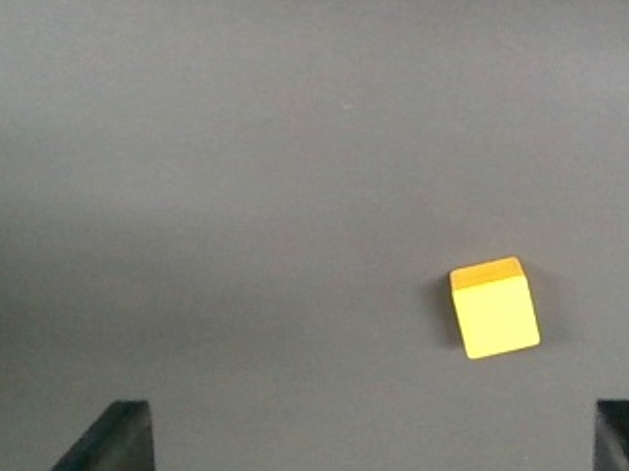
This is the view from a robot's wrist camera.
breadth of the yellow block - 49 millimetres
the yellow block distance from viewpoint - 502 millimetres
